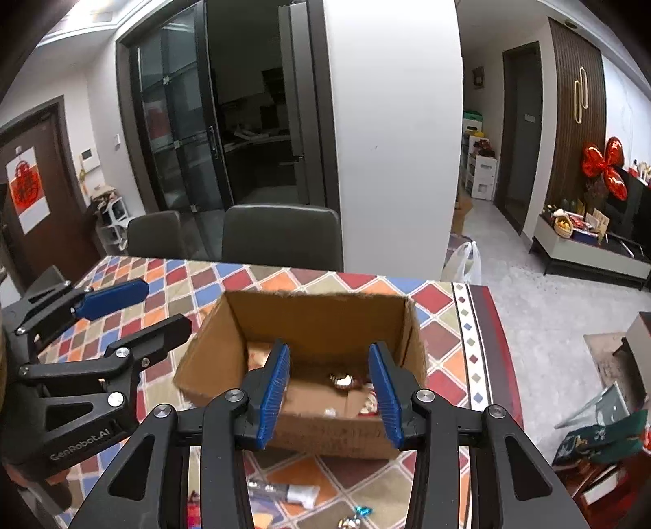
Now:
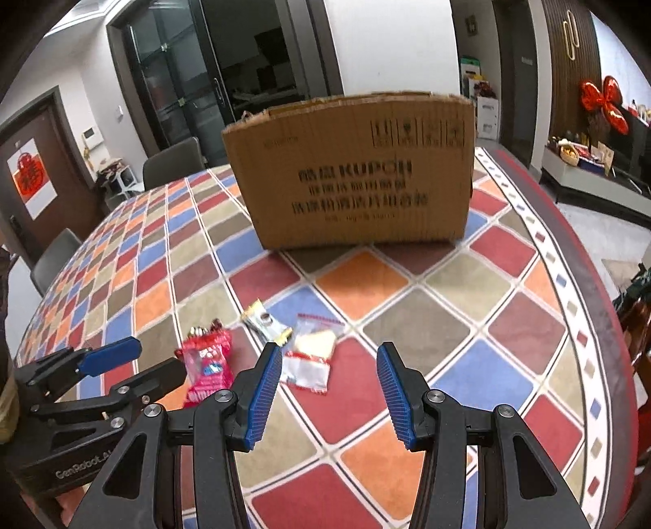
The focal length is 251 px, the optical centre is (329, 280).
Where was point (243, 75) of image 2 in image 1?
[246, 110]
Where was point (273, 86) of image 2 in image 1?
[275, 126]
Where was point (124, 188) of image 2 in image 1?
[115, 221]
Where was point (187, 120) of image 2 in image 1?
[180, 161]
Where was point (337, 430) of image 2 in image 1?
out of view
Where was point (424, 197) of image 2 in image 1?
[360, 447]
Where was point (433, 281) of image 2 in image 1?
[358, 494]
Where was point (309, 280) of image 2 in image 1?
[262, 473]
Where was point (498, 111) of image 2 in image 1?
[495, 170]
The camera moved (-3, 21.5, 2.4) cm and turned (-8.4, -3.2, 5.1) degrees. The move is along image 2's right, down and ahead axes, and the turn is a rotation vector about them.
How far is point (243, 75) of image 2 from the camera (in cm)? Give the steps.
Same point in image 1: (246, 110)
Lens distortion: too large to triangulate
Depth ~ 254.7 cm
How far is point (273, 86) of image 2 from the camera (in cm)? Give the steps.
Same point in image 1: (275, 126)
Lens distortion: too large to triangulate
Depth ~ 271.9 cm
